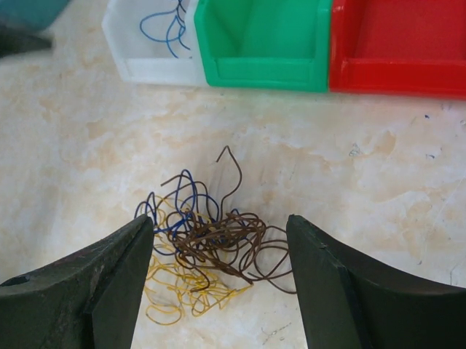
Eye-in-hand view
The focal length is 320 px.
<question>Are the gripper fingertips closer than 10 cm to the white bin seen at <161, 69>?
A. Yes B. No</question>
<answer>B.</answer>
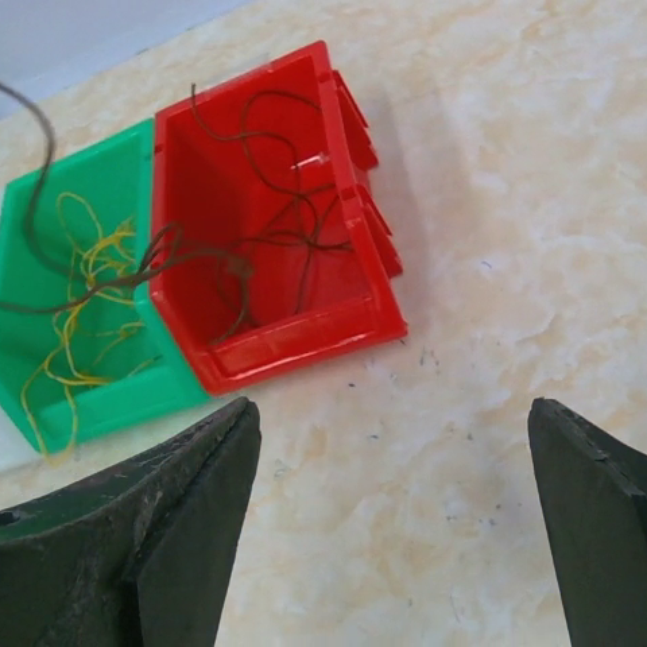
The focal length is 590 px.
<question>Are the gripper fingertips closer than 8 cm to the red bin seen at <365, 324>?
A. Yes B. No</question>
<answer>B.</answer>
